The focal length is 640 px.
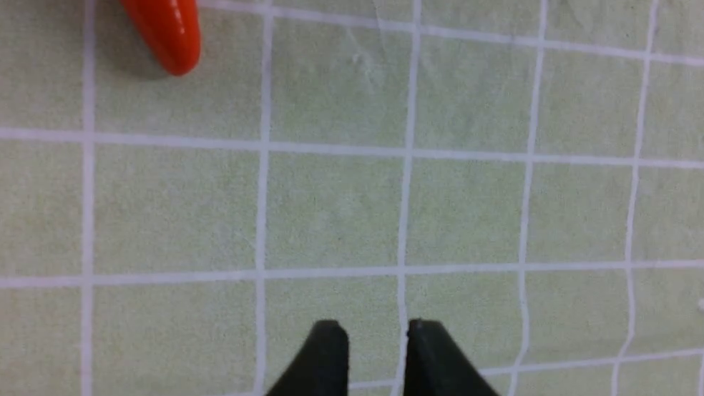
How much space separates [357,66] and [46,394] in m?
0.13

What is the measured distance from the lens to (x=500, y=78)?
219 millimetres

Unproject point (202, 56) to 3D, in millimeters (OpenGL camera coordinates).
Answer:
(-42, 40, -184)

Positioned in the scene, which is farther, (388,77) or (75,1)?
(388,77)

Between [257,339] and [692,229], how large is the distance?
0.583ft

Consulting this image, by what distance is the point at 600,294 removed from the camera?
0.24 metres

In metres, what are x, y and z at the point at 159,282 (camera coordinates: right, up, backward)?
(-0.055, -0.024, -0.187)

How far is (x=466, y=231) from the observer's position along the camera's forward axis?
221 mm

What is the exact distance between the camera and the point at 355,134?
0.665 ft

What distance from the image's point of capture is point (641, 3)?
0.23 metres

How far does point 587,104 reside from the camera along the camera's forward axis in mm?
232

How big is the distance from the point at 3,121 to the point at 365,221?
0.10 metres

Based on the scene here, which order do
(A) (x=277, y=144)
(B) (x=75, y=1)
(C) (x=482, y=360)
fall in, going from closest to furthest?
(B) (x=75, y=1) < (A) (x=277, y=144) < (C) (x=482, y=360)

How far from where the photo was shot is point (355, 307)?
0.687 ft

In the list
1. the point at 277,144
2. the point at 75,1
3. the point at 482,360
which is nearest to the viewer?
the point at 75,1

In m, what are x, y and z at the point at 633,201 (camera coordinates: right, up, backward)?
(0.107, -0.002, -0.245)

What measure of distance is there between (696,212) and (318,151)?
16.0 centimetres

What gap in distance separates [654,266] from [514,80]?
0.10 metres

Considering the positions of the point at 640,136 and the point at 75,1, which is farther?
the point at 640,136

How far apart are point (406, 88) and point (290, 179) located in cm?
4.8

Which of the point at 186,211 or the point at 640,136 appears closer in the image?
the point at 186,211

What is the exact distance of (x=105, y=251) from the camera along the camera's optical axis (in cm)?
18.1

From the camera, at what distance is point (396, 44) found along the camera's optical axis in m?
0.20
